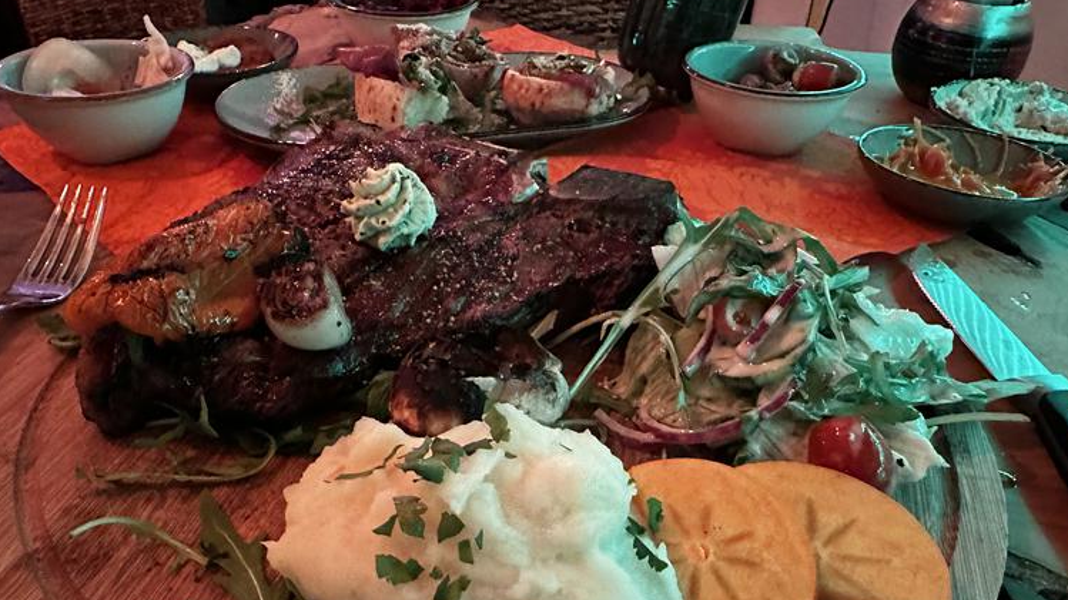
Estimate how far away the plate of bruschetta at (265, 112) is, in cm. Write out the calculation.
Edge pixels: (214, 101), (647, 93)
True size ≈ 29.9 cm
Size in pixels = √((647 − 214)² + (101 − 93)²) = 433 px
Focal length ≈ 950 px
Depth = focal length × true size / size in pixels = 950 × 29.9 / 433 = 65.6 cm
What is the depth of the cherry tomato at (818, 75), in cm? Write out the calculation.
Edge pixels: (792, 75), (838, 75)
True size ≈ 3.2 cm
Size in pixels = 838 − 792 = 46 px
Depth = focal length × true size / size in pixels = 950 × 3.2 / 46 = 66.1 cm
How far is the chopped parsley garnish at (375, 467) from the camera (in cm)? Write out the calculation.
Edge pixels: (334, 480), (403, 446)
True size ≈ 2.7 cm
Size in pixels = √((403 − 334)² + (480 − 446)²) = 77 px
Depth = focal length × true size / size in pixels = 950 × 2.7 / 77 = 33.3 cm
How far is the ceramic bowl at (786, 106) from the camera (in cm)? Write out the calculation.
Edge pixels: (684, 69), (866, 79)
True size ≈ 12.9 cm
Size in pixels = √((866 − 684)² + (79 − 69)²) = 182 px
Depth = focal length × true size / size in pixels = 950 × 12.9 / 182 = 67.3 cm
